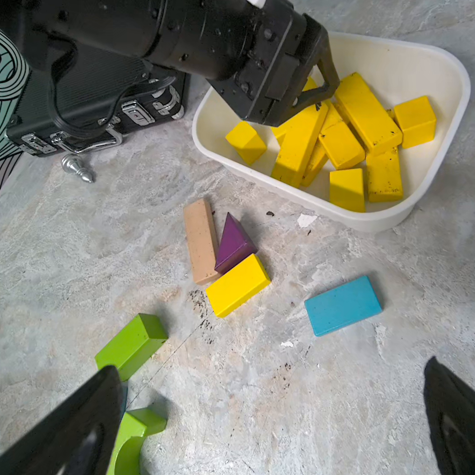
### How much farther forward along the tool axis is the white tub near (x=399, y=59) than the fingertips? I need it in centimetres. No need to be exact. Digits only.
25

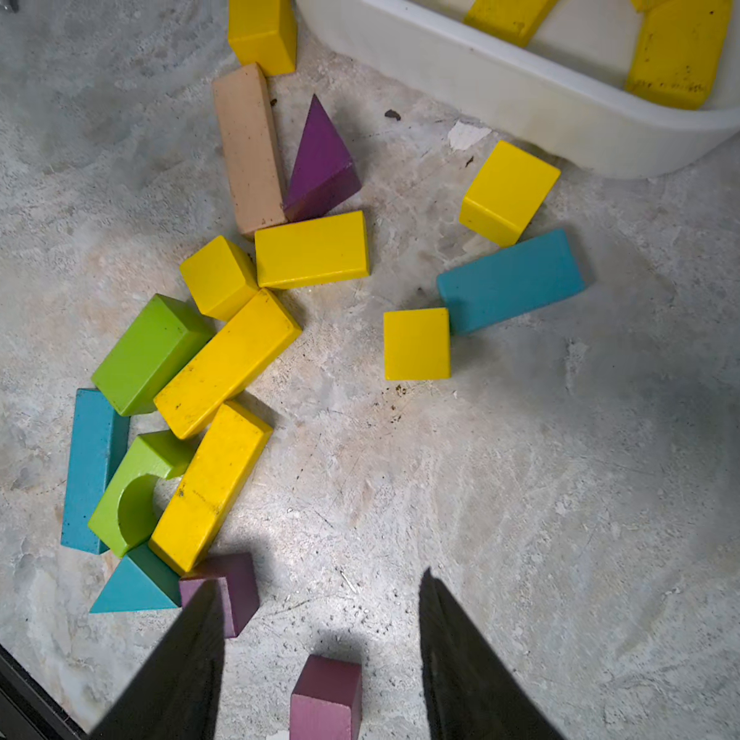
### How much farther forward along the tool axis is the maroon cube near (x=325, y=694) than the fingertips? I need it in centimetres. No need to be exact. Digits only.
5

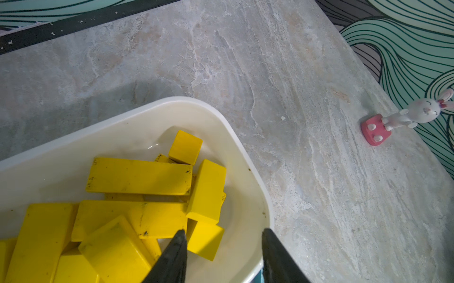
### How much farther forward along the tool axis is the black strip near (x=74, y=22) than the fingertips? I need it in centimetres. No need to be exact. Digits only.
20

